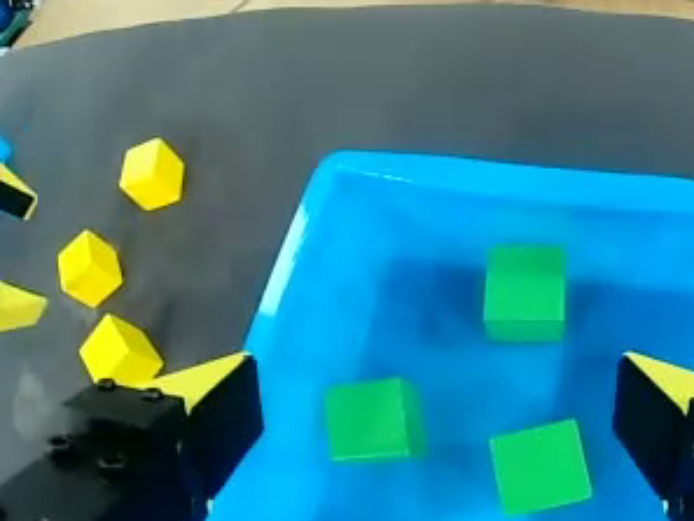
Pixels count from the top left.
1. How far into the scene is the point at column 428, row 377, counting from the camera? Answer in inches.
Maybe 8.0 in.
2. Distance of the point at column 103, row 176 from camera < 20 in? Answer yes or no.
yes
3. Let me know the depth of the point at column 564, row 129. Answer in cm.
Approximately 23.0 cm.
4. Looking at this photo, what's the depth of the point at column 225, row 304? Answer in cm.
Somewhere near 26.1 cm.
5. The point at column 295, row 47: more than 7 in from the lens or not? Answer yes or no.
yes
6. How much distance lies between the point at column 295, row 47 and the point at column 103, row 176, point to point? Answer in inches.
It's about 7.1 in.
